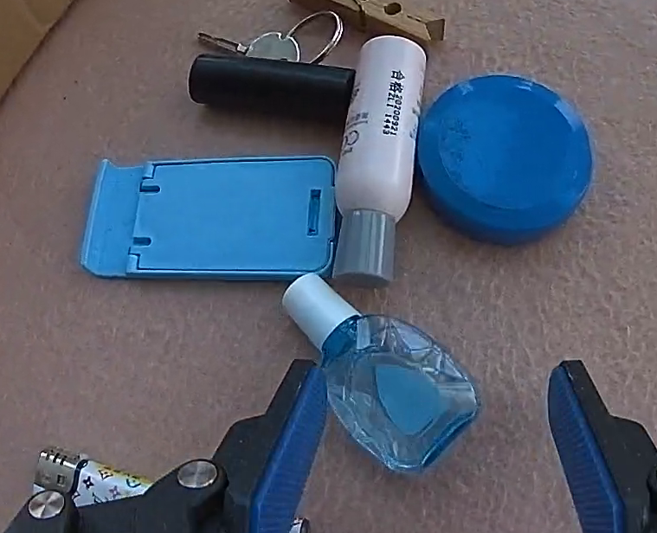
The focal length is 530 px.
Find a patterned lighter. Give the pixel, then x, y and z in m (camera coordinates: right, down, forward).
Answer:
(104, 485), at (-0.063, 0.059, 0.128)

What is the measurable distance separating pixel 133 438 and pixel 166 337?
0.031m

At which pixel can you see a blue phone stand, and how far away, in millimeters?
(208,218), 152 millimeters

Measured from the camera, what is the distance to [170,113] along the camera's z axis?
6.69 inches

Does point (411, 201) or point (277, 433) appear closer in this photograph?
point (277, 433)

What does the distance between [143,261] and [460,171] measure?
94 millimetres

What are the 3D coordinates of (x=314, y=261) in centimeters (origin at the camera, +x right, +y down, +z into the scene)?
(-0.4, -0.1, 14.3)

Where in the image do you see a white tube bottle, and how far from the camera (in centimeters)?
[381, 145], 13.5 centimeters

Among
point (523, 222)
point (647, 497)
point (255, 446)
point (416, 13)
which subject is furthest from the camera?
point (416, 13)

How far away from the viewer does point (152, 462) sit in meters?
0.138

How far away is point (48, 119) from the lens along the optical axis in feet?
0.588

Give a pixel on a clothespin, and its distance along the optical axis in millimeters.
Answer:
[364,9], 158 millimeters

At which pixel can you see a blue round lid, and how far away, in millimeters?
(503, 157), 134 millimeters

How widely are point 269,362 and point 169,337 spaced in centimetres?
3.1

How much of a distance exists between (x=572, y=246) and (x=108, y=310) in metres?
0.137

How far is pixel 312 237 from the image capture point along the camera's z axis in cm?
14.5

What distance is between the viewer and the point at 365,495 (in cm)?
12.8

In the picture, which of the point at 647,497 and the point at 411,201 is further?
the point at 411,201

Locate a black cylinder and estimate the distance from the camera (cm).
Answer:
[268,85], 15.2 cm

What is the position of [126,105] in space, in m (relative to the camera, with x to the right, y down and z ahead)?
(-0.073, -0.054, 0.174)

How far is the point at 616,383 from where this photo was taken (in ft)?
0.411

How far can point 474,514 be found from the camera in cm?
12.2

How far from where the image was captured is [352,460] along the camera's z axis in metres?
0.131
